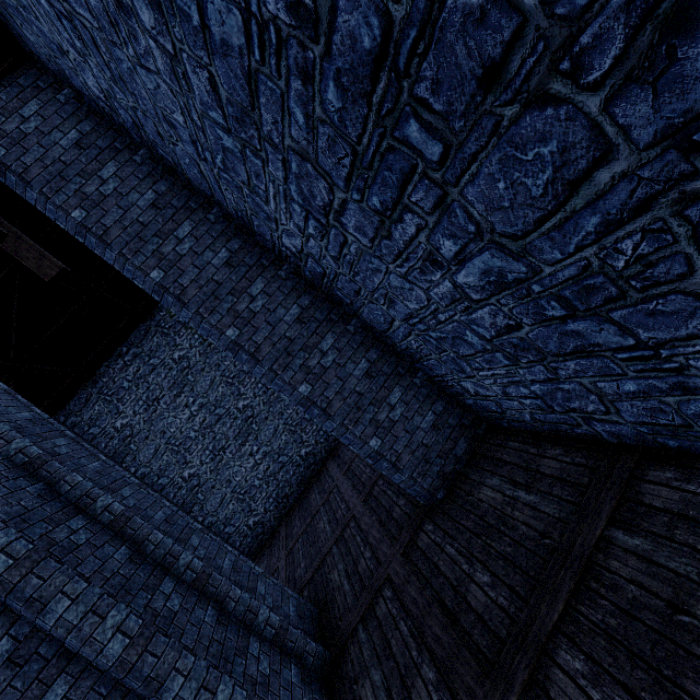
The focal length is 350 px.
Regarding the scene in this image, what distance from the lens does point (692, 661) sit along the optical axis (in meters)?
2.33

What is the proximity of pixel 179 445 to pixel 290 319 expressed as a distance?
38.3 feet

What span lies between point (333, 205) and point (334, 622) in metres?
6.95

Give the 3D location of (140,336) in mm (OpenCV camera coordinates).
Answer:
(-8953, -584, 14961)

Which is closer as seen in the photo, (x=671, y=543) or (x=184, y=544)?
(x=671, y=543)

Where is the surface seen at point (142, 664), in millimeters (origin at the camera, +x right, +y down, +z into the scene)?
(-2242, 3401, 3785)

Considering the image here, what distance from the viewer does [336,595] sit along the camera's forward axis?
6875 millimetres

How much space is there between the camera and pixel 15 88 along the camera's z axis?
557 centimetres

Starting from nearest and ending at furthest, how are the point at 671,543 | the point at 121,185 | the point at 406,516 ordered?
1. the point at 671,543
2. the point at 121,185
3. the point at 406,516

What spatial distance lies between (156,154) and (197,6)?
3870 mm

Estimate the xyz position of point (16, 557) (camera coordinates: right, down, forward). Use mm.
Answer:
(-3593, 2236, 3775)

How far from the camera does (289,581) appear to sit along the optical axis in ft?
31.2

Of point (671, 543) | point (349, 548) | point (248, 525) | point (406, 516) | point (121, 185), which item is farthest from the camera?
point (248, 525)

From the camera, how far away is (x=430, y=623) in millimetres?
4387

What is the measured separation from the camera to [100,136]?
5.72 m

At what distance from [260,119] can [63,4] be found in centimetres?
271

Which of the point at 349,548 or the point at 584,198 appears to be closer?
the point at 584,198

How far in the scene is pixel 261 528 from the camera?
49.0 feet

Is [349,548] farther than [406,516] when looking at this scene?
Yes

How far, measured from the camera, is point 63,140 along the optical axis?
18.4ft

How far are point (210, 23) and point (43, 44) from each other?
443 centimetres

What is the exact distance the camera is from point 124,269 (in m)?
5.67

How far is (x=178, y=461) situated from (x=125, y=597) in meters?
11.5
